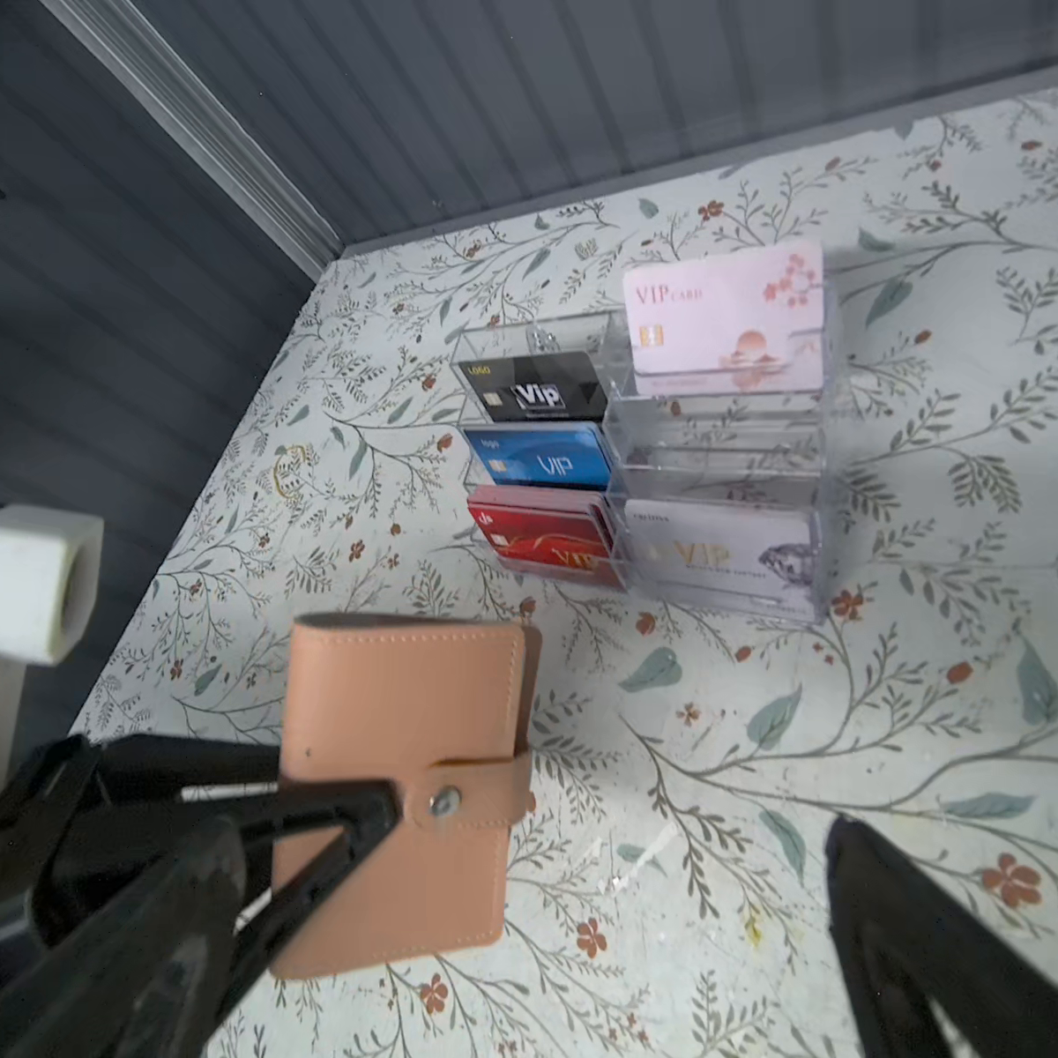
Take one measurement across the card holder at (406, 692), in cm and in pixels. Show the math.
Physical size ~ 10.3 cm
Edge pixels: (392, 959), (416, 618)
Size in pixels = sqrt((416 - 392)**2 + (959 - 618)**2) = 342 px
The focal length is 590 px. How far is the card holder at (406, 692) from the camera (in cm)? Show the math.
Distance = focal length * physical size / size in pixels = 590 * 10.3 / 342 = 17.8 cm
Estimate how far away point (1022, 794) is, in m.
0.215
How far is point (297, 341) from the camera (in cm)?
68.5
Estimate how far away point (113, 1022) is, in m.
0.062
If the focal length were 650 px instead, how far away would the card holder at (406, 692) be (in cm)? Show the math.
Distance = focal length * physical size / size in pixels = 650 * 10.3 / 342 = 19.6 cm
